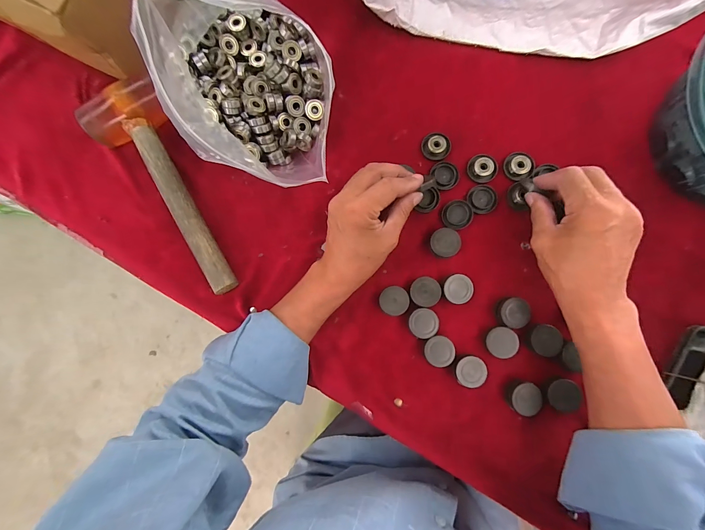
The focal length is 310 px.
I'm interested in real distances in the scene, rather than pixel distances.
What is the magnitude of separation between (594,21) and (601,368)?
39.0 cm

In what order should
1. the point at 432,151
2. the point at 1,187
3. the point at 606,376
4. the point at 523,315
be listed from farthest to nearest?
the point at 1,187 > the point at 432,151 > the point at 523,315 > the point at 606,376

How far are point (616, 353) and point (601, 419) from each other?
0.059m

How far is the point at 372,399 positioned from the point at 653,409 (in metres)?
0.244

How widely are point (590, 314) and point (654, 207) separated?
0.188m

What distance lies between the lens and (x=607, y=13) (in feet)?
1.187

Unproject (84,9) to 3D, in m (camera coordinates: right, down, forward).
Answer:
(-0.284, -0.271, 0.330)

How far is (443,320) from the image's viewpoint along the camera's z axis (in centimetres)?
34.8

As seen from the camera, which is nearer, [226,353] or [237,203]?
[226,353]

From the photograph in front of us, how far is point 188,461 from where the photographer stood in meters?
0.253

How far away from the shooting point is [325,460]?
46.0 centimetres

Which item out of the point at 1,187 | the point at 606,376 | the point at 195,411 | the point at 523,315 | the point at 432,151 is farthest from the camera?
the point at 1,187

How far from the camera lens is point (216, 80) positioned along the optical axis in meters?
0.364

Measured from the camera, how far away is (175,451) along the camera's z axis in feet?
0.835

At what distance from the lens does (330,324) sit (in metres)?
0.362

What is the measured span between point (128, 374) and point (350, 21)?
4.362 feet

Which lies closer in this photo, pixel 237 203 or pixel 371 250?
pixel 371 250

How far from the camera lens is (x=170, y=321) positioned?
1119mm

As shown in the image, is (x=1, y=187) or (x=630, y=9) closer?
(x=630, y=9)

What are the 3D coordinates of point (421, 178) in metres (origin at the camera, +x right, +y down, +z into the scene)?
(0.070, -0.087, 0.315)

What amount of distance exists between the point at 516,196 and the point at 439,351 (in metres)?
0.195

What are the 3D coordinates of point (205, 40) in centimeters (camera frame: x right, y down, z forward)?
(-17.3, -26.4, 36.6)

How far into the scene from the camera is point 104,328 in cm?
112.9
